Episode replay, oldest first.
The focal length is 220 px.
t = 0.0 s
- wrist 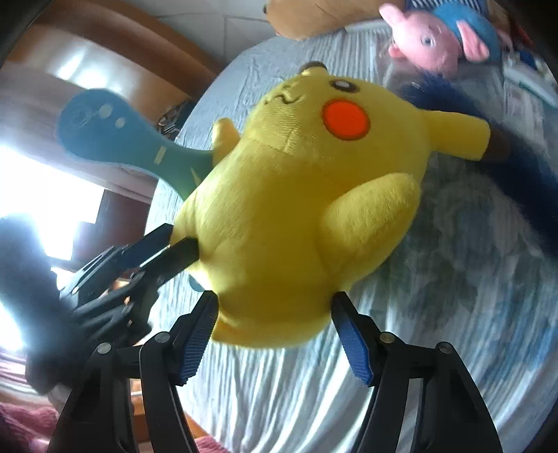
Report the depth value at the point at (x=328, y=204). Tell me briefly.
Roughly 10.5 centimeters.
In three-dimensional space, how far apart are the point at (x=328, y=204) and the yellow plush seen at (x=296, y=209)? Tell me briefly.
1.6 centimeters or so.
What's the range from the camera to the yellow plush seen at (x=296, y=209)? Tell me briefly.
Maybe 10.7 centimeters.
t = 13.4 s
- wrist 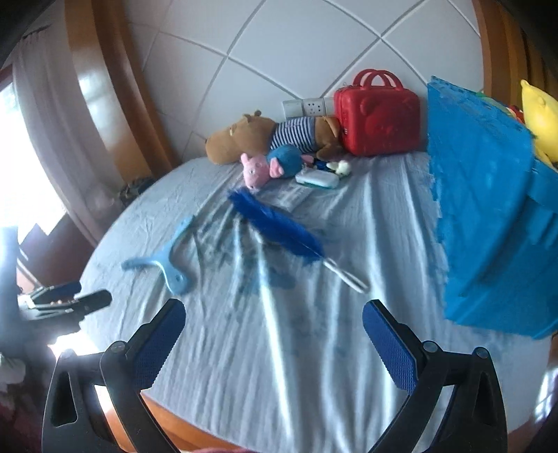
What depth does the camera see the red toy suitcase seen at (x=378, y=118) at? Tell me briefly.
About 51.3 centimeters from the camera.
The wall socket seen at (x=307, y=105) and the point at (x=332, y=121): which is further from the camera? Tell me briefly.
The wall socket seen at (x=307, y=105) is further.
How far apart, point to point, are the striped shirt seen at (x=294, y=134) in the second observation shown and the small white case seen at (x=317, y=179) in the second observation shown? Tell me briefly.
~19.9 centimeters
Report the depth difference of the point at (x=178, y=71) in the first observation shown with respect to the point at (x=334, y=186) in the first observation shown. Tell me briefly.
by 41.0 centimeters
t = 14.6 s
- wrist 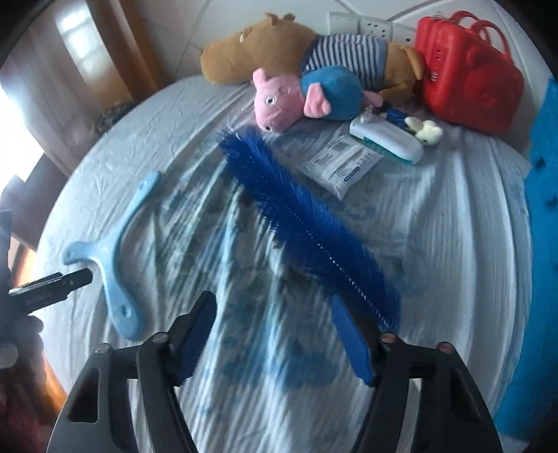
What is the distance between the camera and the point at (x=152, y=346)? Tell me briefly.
6.6 centimeters, roughly.
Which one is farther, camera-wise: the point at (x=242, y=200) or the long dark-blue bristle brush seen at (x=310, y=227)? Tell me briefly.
I'd go with the point at (x=242, y=200).
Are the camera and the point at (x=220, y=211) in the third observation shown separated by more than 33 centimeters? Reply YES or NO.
NO
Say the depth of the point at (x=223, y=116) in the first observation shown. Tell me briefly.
It's roughly 38.8 centimeters from the lens.
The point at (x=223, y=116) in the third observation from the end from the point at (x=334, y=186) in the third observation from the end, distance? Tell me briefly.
Close to 38.8 centimeters.
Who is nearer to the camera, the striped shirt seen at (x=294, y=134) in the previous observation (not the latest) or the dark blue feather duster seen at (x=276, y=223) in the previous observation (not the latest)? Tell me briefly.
The dark blue feather duster.
